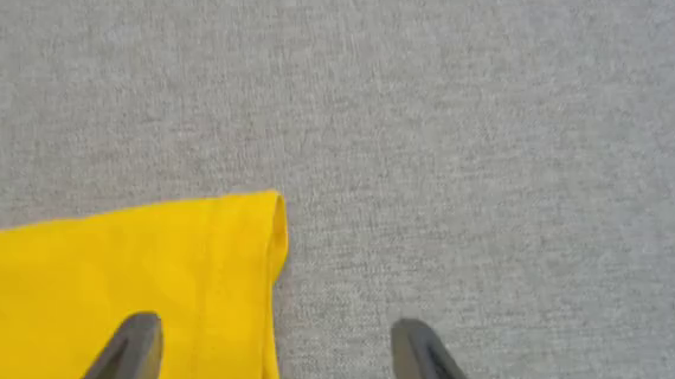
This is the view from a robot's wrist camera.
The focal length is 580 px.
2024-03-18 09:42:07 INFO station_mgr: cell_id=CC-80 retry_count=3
**Question:** Relative to the camera, is pixel [23, 140] nearer than the point at pixel [245, 329]?
**Answer:** no

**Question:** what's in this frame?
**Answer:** A piece of yellow fabric lies on a grey woven-looking surface, with two dark gripper fingertips at the bottom edge.

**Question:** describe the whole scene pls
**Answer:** The view is filled mostly by a plain grey surface with a woven texture. A bright yellow cloth, apparently folded, comes in from the lower left. Two dark gripper fingertips poke in from the bottom, the left one in front of the cloth and the right one over the grey.

**Question:** Need the farther of pixel [261, 179] and pixel [20, 341] from the camera.
**Answer:** pixel [261, 179]

**Question:** Let me know the depth of pixel [519, 82].
**Answer:** approximately 7.8 inches

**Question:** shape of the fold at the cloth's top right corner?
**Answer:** A rounded, narrow loop

**Question:** What's the camera depth reading for pixel [375, 371]?
**Answer:** approximately 6.0 inches

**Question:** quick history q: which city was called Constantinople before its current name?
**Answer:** Istanbul was formerly called Constantinople.

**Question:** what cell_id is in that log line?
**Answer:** The cell_id is CC-80.

